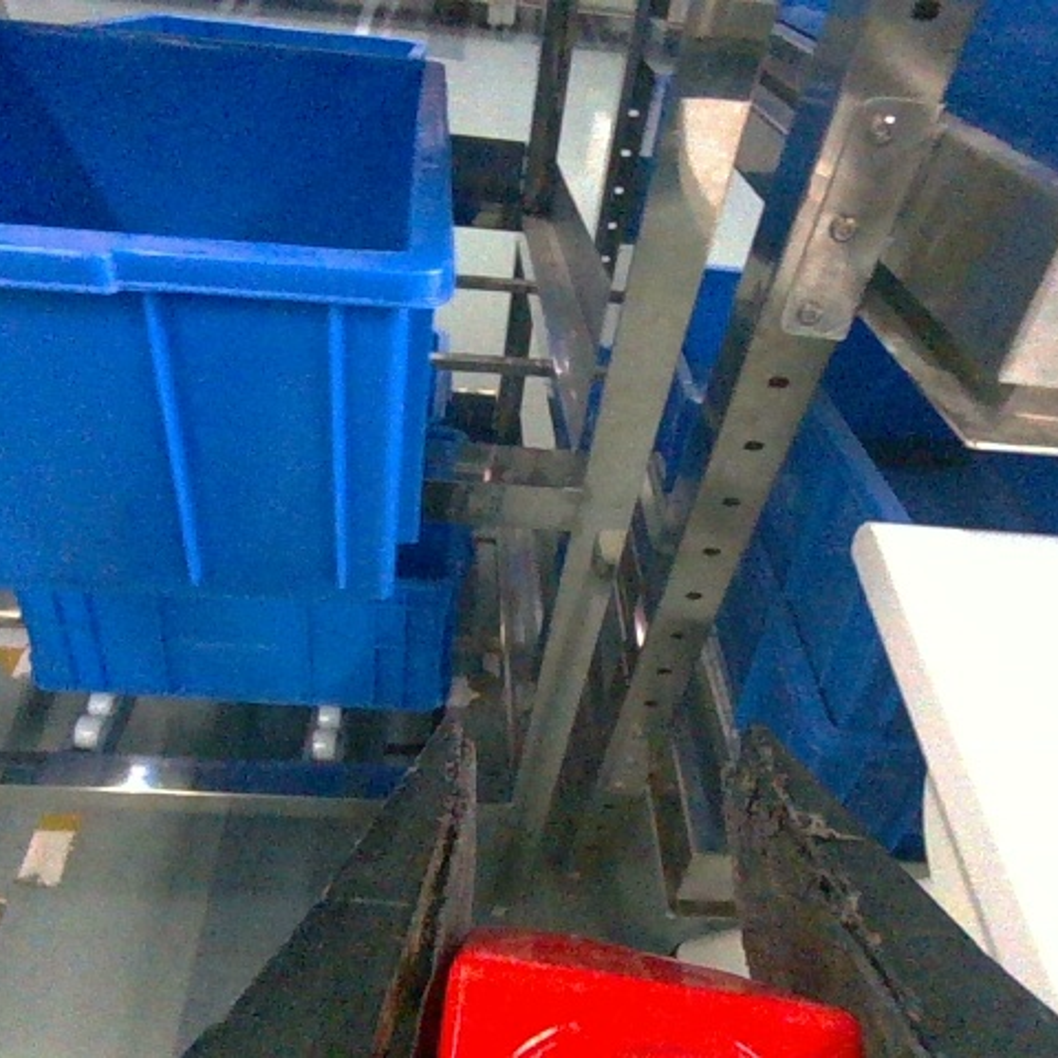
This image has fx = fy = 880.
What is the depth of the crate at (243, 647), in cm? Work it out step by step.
Real size ≈ 43.1 cm
Endpoints: (36, 681), (454, 613)
Size in pixels = √((454 − 36)² + (681 − 613)²) = 423 px
Depth = focal length × real size ÷ size in pixels = 880 × 43.1 ÷ 423 = 89.7 cm
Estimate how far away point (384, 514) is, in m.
0.392
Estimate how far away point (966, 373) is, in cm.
42.1
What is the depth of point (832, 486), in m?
0.639
